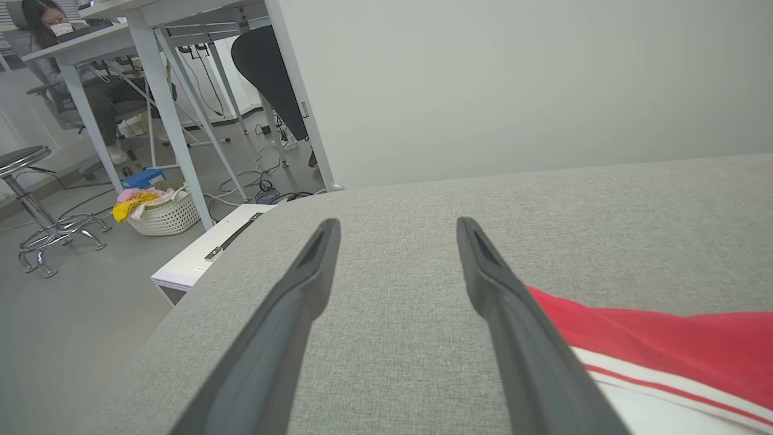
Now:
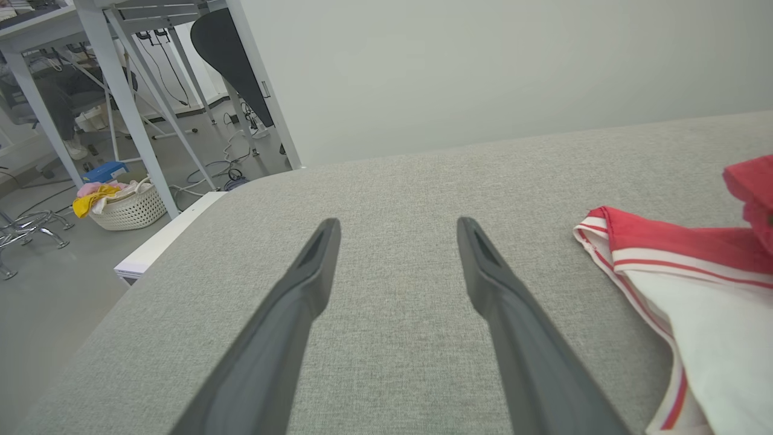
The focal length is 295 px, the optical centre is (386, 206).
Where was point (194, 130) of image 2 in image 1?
[227, 140]
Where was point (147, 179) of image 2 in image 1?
[184, 187]
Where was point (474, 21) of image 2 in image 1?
[517, 48]
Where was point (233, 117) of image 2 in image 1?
[265, 128]
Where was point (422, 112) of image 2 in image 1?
[458, 135]
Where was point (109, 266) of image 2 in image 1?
[144, 271]
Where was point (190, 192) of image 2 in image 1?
[222, 201]
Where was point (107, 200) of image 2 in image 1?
[145, 207]
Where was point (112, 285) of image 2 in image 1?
[148, 291]
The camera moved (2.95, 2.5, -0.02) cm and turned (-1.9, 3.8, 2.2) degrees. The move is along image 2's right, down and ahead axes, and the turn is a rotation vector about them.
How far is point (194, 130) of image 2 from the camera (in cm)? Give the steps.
Match in image 1: (227, 140)
Lens distortion: small
Without the rotation = (227, 140) rotated by (1.9, -3.8, -2.2) degrees = (197, 134)
Shift in y = 134 - 130 = 4 px, too small to triangulate
Depth: about 228.0 cm
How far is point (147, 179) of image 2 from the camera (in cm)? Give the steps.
Match in image 1: (184, 187)
Lens distortion: small
Without the rotation = (184, 187) rotated by (1.9, -3.8, -2.2) degrees = (153, 185)
Shift in x = 153 - 147 = 6 px, too small to triangulate
Depth: about 117.1 cm
